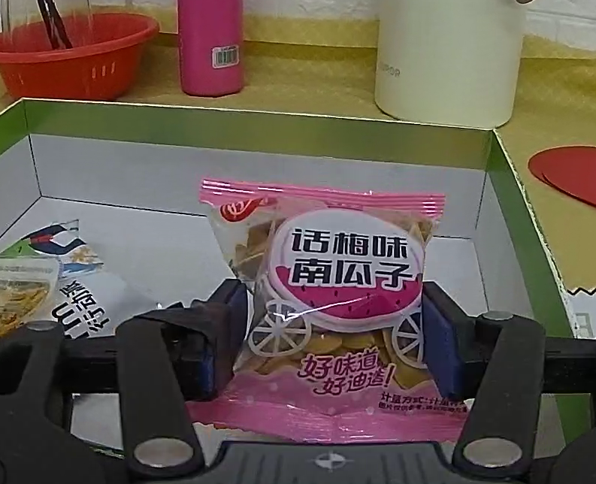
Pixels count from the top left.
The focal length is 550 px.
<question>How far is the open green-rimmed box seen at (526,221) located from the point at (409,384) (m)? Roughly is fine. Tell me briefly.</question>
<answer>Straight line: 0.11 m.</answer>
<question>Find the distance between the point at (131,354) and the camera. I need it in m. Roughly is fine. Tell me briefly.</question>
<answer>0.08 m or so.</answer>
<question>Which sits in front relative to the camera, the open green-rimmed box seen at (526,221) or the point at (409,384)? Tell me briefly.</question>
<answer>The point at (409,384) is in front.</answer>
